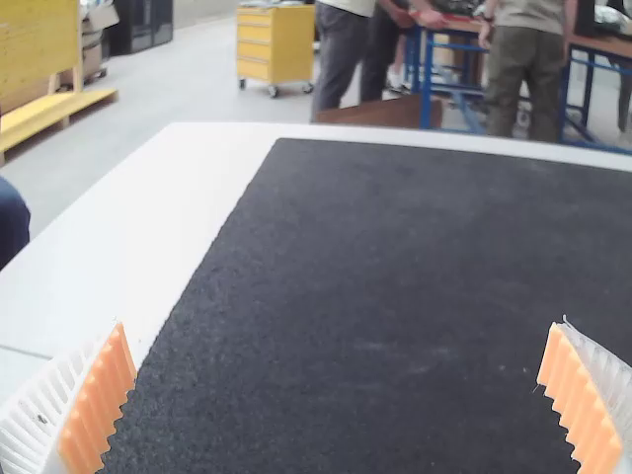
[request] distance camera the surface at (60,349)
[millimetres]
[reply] around 422 mm
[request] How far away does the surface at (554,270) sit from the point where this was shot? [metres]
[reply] around 0.564 m
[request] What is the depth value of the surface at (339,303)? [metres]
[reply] around 0.496 m
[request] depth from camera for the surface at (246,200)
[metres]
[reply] around 0.702 m
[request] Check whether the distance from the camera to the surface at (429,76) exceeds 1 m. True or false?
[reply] true
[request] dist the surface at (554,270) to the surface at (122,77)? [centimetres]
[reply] around 512.7 cm
